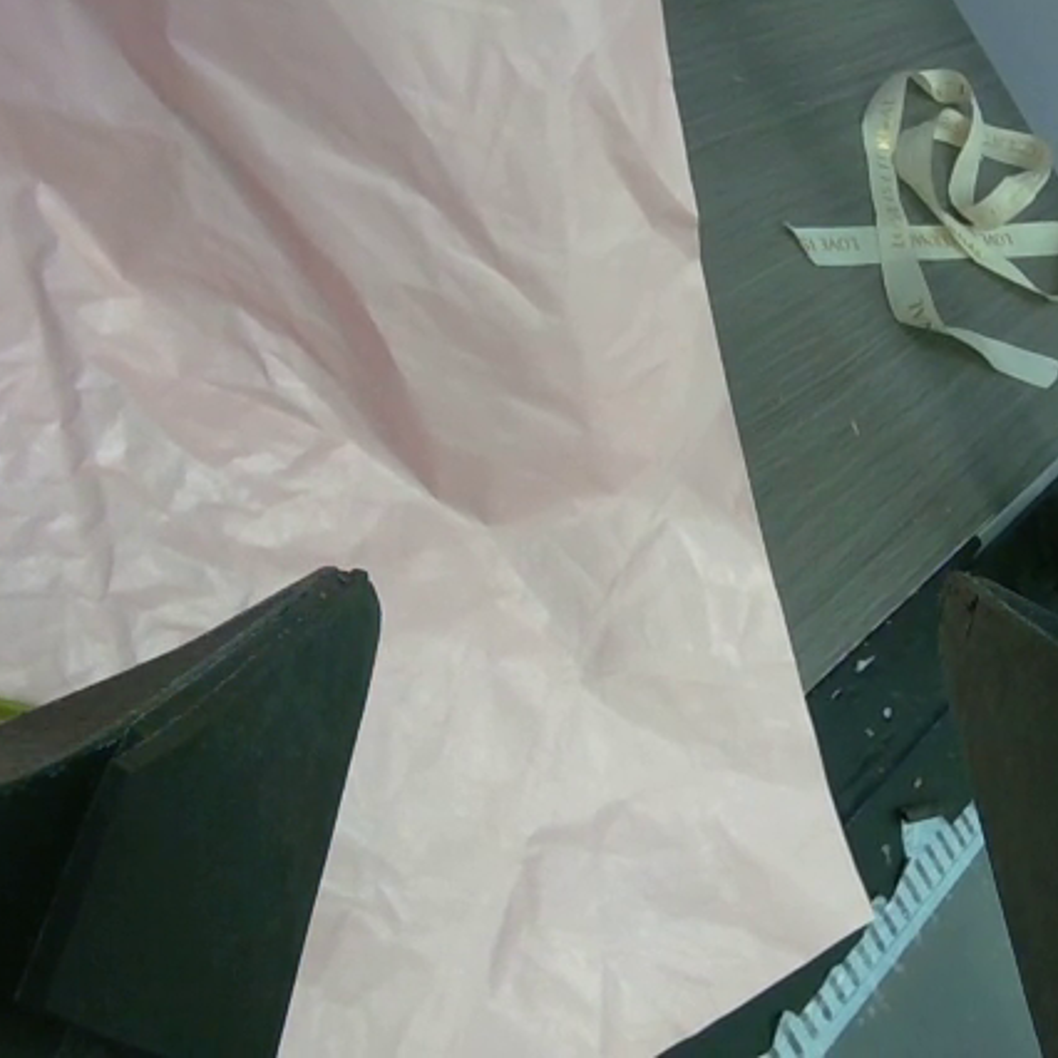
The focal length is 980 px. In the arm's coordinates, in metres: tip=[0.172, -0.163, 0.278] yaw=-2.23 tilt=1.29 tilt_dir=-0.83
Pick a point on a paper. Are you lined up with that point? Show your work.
Paper: at (291, 224)
Where the gripper would land if lowered vertically: (297, 738)
Gap right in the picture ≈ -0.038 m
Gap up in the picture ≈ 0.177 m
Picture right, in the arm's axes = (cos(yaw), sin(yaw)) = (cos(-2.23), sin(-2.23)) = (-0.612, -0.790)
Picture up, in the arm's axes = (-sin(yaw), cos(yaw)) = (0.790, -0.612)
Move = gap right * picture right + gap up * picture up = -0.038 * (-0.612, -0.790) + 0.177 * (0.790, -0.612) = (0.163, -0.078) m
Goal = tip + move = (0.172, -0.163) + (0.163, -0.078) = (0.335, -0.241) m
Distance to move = sqrt(0.163^2 + (-0.078)^2) = 0.181 m
Lined up (within 0.02 m)? 0.181 >= 0.02, so no
